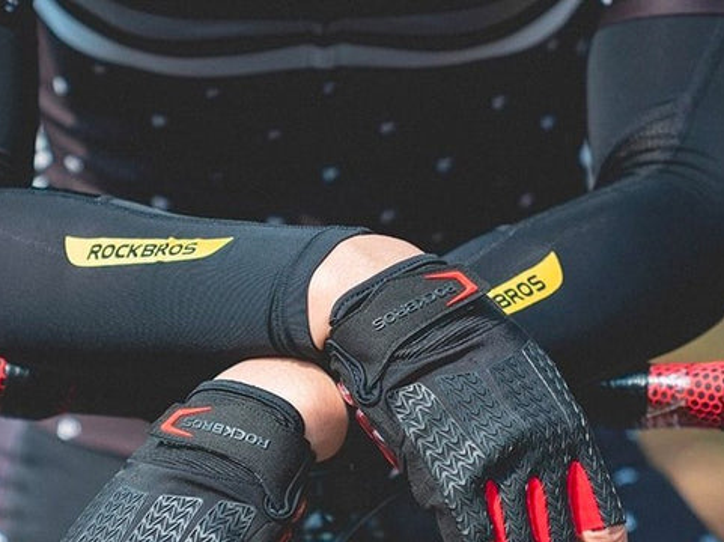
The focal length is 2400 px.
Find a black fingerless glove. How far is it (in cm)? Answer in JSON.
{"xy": [468, 410], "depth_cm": 107.6}
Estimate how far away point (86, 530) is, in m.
1.07
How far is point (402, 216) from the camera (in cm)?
142.6
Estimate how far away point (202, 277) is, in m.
1.18
